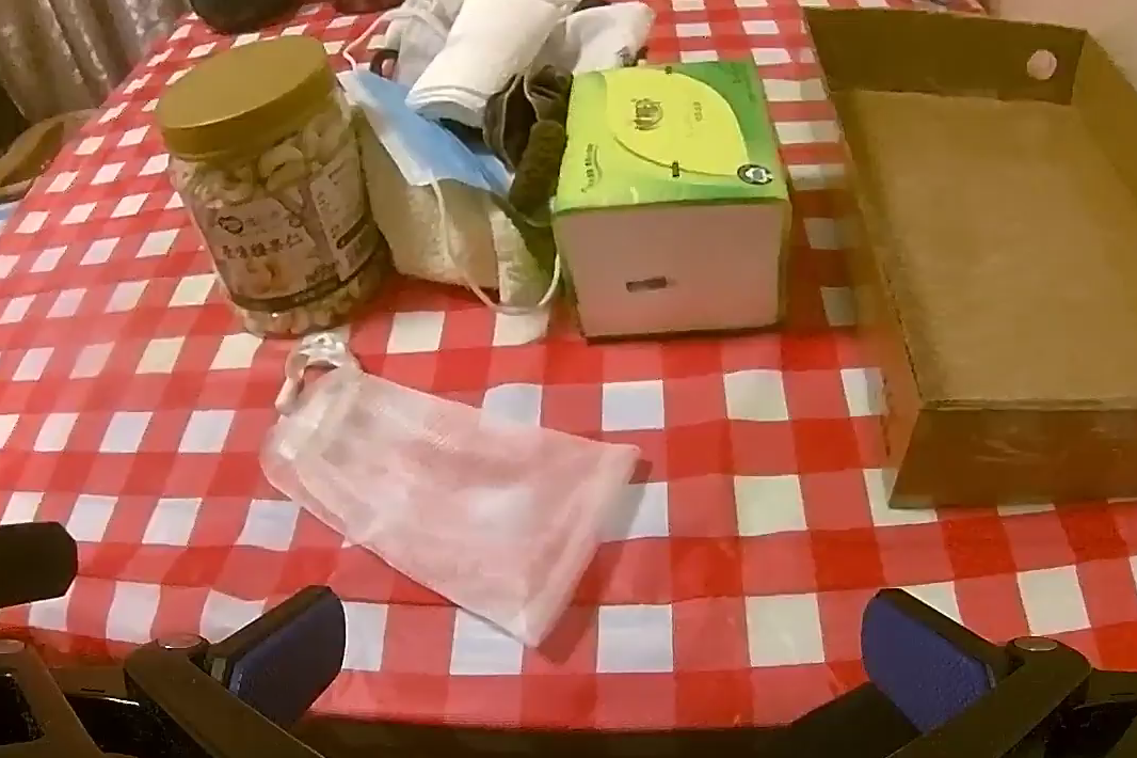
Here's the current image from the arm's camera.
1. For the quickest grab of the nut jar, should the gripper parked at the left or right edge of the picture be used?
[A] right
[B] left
[B]
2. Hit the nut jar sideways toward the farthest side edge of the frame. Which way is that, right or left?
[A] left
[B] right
[B]
